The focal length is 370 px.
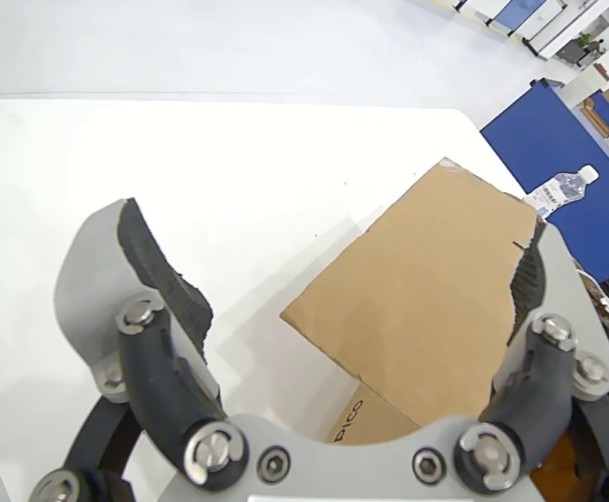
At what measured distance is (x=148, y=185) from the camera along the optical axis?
328 millimetres

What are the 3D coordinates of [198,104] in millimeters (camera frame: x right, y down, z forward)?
(-117, -160, 403)

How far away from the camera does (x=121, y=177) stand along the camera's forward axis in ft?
1.04

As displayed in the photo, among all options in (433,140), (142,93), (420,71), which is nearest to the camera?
(433,140)

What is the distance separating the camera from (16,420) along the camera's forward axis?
0.724ft

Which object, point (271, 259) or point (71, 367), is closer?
point (71, 367)

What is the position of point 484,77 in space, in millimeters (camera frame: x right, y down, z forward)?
(1922, -1852, 3563)

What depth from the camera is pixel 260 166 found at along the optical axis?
0.41 m

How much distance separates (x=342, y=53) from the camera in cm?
210.4

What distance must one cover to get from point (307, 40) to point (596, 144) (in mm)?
1591

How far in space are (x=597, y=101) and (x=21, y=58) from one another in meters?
3.23

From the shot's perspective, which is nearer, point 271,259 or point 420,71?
point 271,259

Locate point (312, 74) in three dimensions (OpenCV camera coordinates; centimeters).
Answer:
(3.6, -90.1, 181.3)

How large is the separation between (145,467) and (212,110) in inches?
13.14

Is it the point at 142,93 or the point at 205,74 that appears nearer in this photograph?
the point at 142,93

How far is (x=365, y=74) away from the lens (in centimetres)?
213.6

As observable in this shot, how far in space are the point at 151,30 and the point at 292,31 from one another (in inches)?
32.94

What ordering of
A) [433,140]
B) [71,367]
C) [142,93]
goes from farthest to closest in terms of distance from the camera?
1. [142,93]
2. [433,140]
3. [71,367]

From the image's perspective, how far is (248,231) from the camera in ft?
1.19

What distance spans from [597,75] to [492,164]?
0.56 metres

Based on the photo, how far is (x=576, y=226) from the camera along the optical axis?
3.360 ft

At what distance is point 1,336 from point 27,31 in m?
1.27

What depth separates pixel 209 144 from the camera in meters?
0.39
